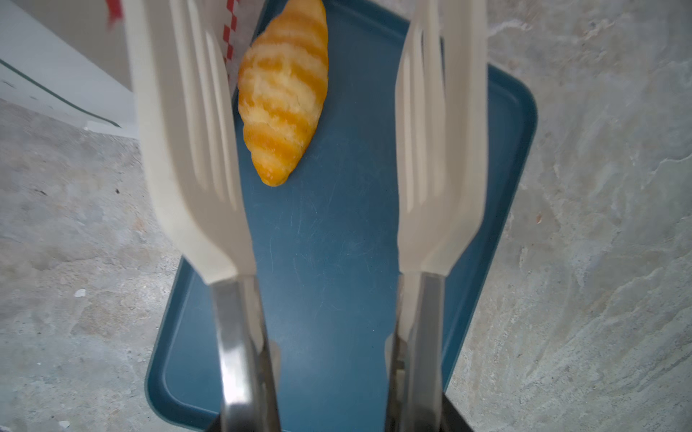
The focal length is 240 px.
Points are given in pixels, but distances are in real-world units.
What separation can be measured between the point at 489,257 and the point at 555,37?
22.0 centimetres

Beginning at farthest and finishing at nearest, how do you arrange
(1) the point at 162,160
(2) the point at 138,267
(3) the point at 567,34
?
1. (3) the point at 567,34
2. (2) the point at 138,267
3. (1) the point at 162,160

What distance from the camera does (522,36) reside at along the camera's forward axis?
0.242 m

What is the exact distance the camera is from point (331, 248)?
8.88 inches

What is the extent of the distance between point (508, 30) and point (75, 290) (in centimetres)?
45.8

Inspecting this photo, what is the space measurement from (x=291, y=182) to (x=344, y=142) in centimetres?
5.9

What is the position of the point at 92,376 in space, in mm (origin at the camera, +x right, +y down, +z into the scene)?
(-214, 118, 215)

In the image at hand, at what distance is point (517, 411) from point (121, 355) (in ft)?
1.339

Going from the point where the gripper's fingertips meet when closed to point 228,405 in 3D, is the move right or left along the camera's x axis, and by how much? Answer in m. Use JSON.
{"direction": "left", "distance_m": 0.022}

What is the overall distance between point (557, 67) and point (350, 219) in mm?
260

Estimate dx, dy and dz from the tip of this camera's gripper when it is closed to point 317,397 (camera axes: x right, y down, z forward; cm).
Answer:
(-1.4, 9.8, 14.1)

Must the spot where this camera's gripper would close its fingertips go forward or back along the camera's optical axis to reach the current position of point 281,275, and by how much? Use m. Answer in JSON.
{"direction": "forward", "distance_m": 0.128}

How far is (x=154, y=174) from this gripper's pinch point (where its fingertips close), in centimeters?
8.5

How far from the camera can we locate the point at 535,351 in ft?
0.879

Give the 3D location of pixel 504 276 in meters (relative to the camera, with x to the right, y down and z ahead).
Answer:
(0.182, 0.043, 0.257)

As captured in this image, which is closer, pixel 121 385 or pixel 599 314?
pixel 121 385

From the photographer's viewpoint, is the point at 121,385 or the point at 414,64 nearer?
the point at 414,64

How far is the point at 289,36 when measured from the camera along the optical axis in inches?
6.82

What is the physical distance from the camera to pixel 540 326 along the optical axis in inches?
10.50

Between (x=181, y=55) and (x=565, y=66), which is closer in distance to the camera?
(x=181, y=55)

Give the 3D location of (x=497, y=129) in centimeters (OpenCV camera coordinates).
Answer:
(16.3, -9.7, 24.1)

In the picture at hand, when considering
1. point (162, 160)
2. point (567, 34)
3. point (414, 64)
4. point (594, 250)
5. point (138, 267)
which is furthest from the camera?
point (594, 250)

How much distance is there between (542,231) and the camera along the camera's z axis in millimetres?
259

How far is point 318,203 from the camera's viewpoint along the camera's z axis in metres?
0.221

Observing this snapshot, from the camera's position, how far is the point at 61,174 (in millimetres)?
201

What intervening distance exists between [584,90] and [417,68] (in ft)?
1.024

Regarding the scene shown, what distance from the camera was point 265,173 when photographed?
192mm
